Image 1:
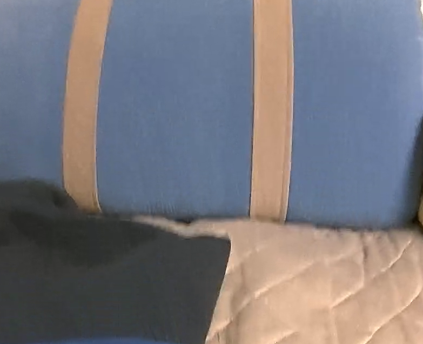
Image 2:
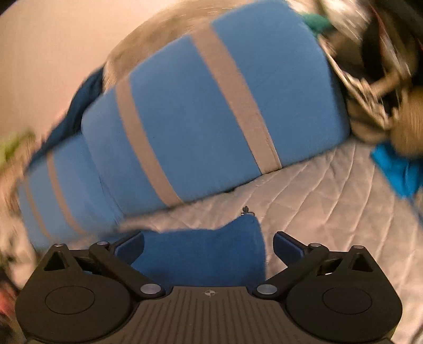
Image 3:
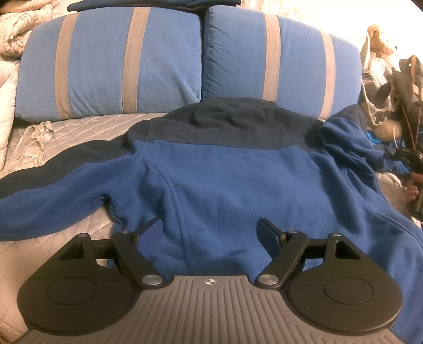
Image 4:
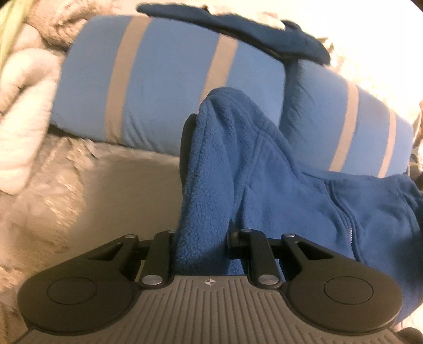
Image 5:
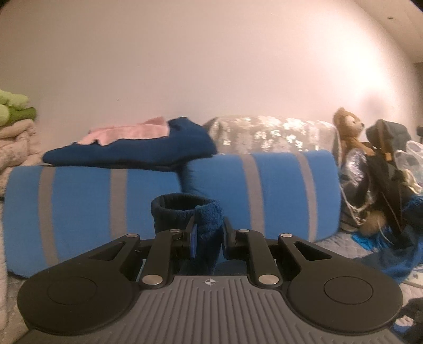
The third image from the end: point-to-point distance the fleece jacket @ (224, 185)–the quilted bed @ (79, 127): 438 millimeters
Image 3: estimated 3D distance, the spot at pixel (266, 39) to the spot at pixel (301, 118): 258 millimeters
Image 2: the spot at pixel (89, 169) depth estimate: 491 millimeters
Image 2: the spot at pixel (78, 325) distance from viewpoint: 33 millimeters
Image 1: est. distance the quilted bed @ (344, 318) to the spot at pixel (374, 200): 187 millimeters
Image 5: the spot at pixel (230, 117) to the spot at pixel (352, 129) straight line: 745 millimeters
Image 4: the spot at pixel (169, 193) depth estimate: 398 millimeters
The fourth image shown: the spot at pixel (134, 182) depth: 395 millimeters
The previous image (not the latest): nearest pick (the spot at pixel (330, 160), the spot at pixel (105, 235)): the spot at pixel (105, 235)
